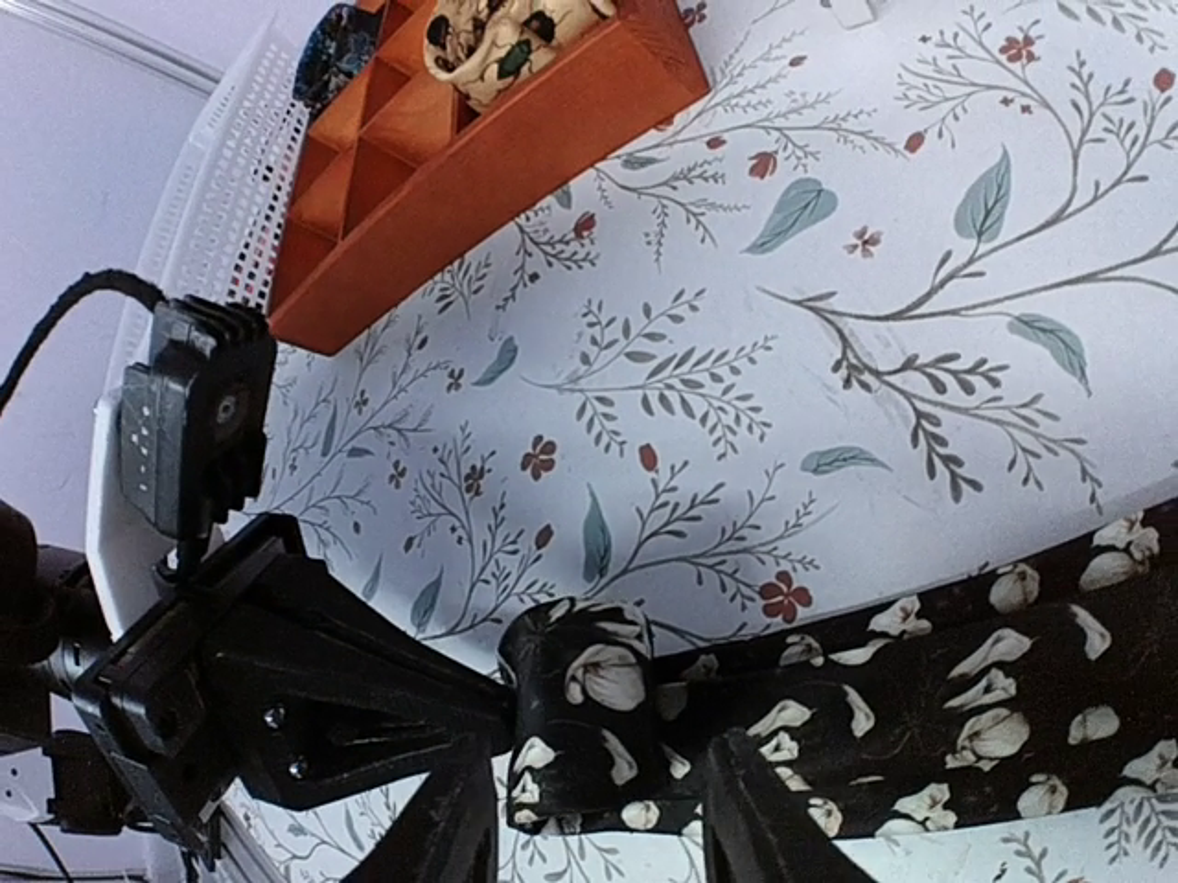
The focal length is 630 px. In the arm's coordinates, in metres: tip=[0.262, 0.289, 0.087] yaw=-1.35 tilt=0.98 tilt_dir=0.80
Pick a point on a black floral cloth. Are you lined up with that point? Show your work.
Black floral cloth: pixel (1004, 694)
Spot straight below the gripper: (771, 711)
Error right in the picture ~ 0.057 m
Error up in the picture ~ 0.000 m
Picture right, in the arm's axes = (cos(yaw), sin(yaw)) = (cos(-1.35), sin(-1.35)) = (0.219, -0.976)
Picture up, in the arm's axes = (-sin(yaw), cos(yaw)) = (0.976, 0.219)
Move = error right * picture right + error up * picture up = 0.057 * (0.219, -0.976) + 0.000 * (0.976, 0.219) = (0.012, -0.056) m
Goal = tip + move = (0.262, 0.289) + (0.012, -0.056) = (0.274, 0.233) m
Length of the move = sqrt(0.012**2 + (-0.056)**2) = 0.057 m
Lined up (within 0.02 m)? 0.057 >= 0.02, so no
